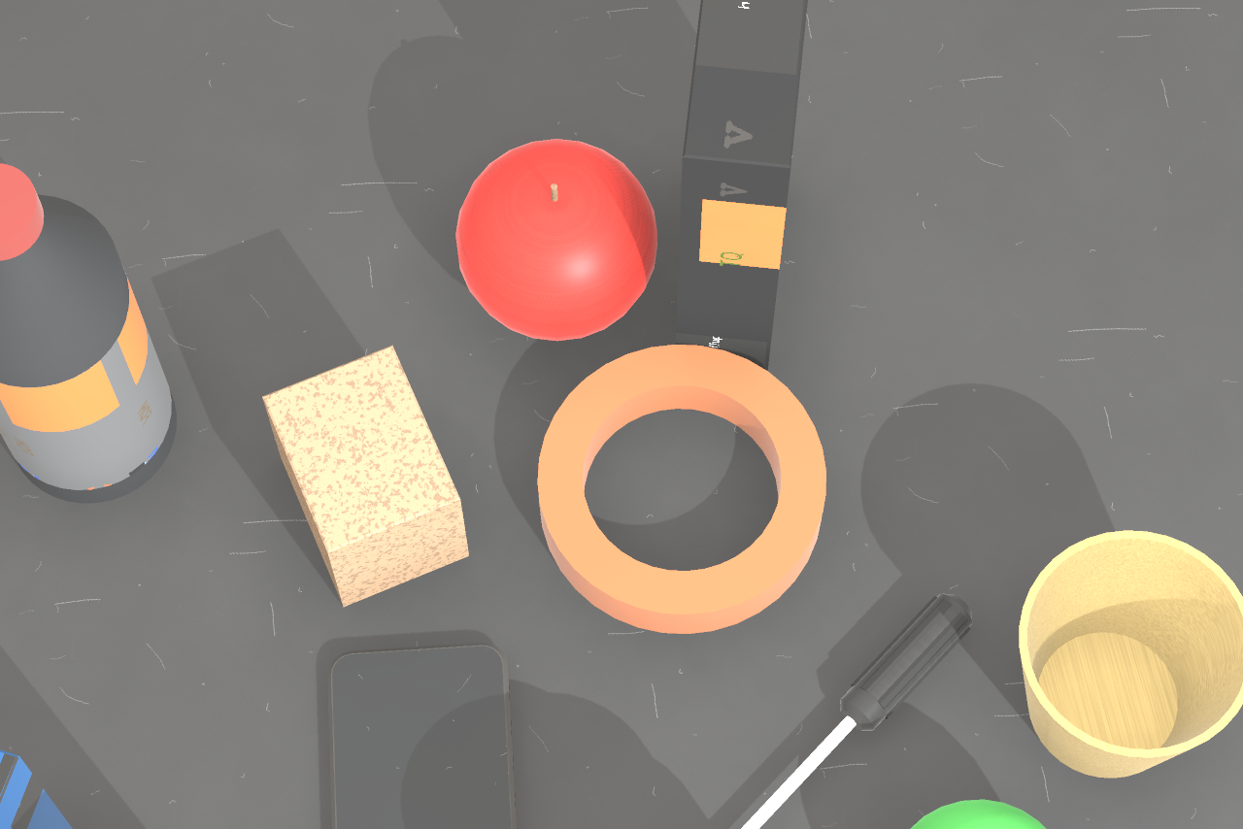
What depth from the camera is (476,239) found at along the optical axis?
1.111 m

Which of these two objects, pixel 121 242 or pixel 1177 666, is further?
pixel 121 242

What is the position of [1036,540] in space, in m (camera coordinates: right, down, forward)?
(0.161, 0.049, 1.127)

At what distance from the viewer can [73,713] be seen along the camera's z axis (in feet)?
3.615

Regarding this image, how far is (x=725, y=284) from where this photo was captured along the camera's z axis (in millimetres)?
1078

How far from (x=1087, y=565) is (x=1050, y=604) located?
2.0 cm

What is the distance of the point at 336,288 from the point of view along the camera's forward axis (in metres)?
1.168

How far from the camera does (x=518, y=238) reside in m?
1.100

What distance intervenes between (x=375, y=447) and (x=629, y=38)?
23.8cm

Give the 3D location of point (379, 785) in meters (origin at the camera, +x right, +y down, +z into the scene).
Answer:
(-0.090, 0.138, 1.082)

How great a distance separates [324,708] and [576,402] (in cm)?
15.2

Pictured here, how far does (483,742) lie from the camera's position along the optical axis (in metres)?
1.089

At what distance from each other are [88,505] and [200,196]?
13.9 cm

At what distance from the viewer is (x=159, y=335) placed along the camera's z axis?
3.807 ft

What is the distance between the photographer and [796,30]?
1004 millimetres

